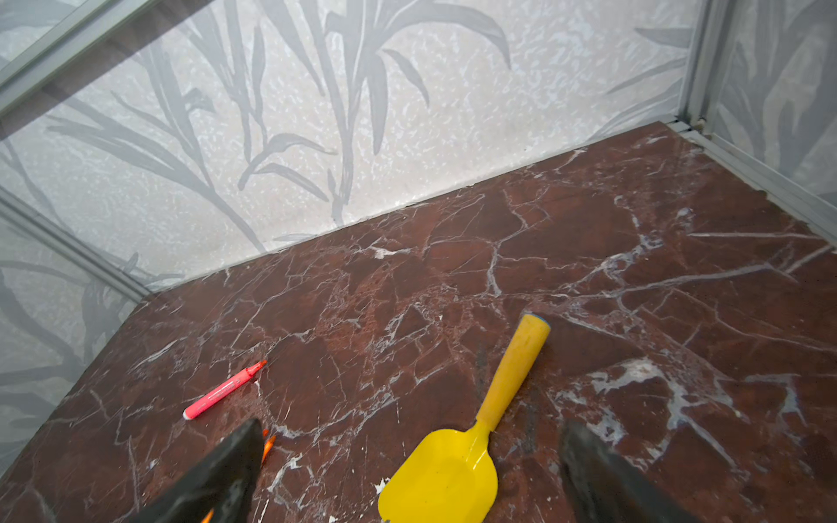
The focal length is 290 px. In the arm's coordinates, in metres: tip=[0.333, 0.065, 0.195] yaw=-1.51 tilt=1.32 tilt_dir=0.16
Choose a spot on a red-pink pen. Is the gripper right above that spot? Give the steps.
Red-pink pen: at (193, 411)
Spot straight below the gripper: below the picture
Gap right in the picture ≈ -0.374 m
Gap up in the picture ≈ 0.135 m
Picture right, in the arm's axes = (cos(yaw), sin(yaw)) = (cos(-1.51), sin(-1.51)) = (0.061, -0.998)
Picture up, in the arm's axes = (-sin(yaw), cos(yaw)) = (0.998, 0.061)
Move = gap right × picture right + gap up × picture up = -0.374 × (0.061, -0.998) + 0.135 × (0.998, 0.061) = (0.112, 0.381) m
New position = tip + move = (0.333, 0.065) + (0.112, 0.381) = (0.445, 0.446) m
Distance to move = √(0.112² + 0.381²) = 0.397 m
Lined up (within 0.02 m)? 0.397 ≥ 0.02, so no
